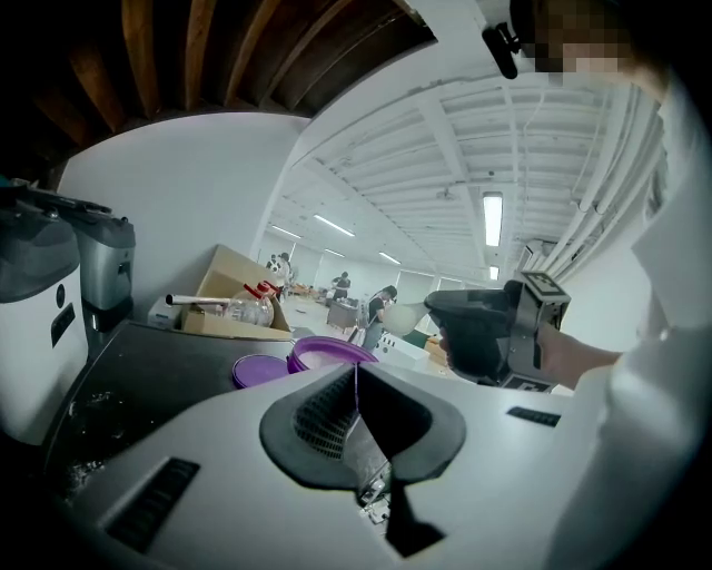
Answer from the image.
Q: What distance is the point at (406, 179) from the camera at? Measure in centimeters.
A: Approximately 196.3 cm.
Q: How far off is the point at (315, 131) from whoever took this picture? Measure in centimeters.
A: 123.1 cm.
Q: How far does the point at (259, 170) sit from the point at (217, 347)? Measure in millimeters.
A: Close to 1366 mm.
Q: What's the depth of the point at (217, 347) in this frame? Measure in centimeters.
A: Around 38.6 cm.
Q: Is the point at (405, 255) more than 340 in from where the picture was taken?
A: nope
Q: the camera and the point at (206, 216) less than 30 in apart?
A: nope
